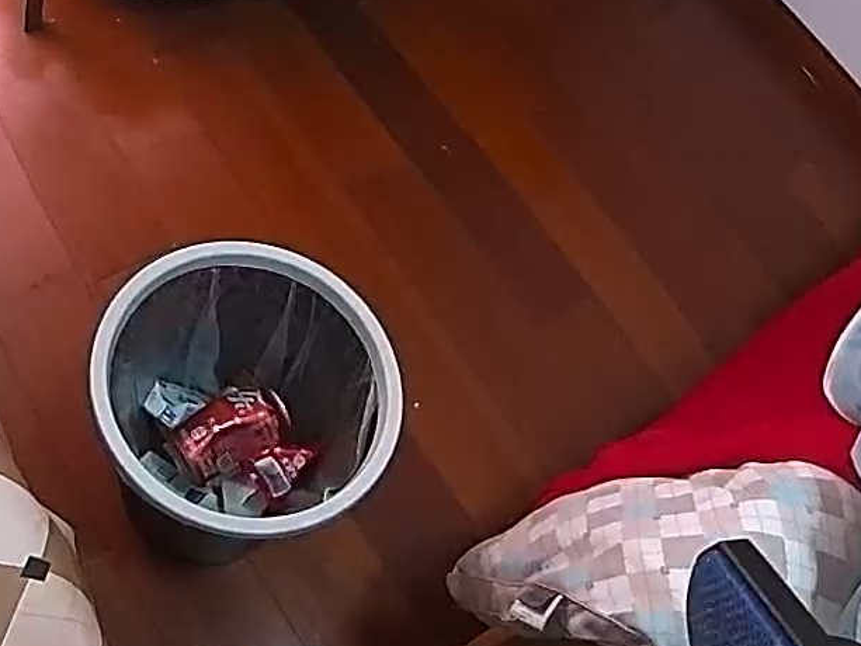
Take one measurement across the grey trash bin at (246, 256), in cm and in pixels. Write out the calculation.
Real size ≈ 25.1 cm
Edges: (186, 246), (305, 536)
Size in the image = √((305 - 186)² + (536 - 246)²) = 313 px
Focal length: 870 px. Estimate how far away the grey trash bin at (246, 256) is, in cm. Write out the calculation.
Depth = focal length · real size / size in the image = 870 · 25.1 / 313 = 69.8 cm
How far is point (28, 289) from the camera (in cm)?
94.1
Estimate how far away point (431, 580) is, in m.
0.90
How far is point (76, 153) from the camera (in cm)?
104.8
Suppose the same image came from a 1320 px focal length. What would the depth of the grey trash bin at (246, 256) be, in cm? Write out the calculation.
Depth = focal length · real size / size in the image = 1320 · 25.1 / 313 = 105.9 cm
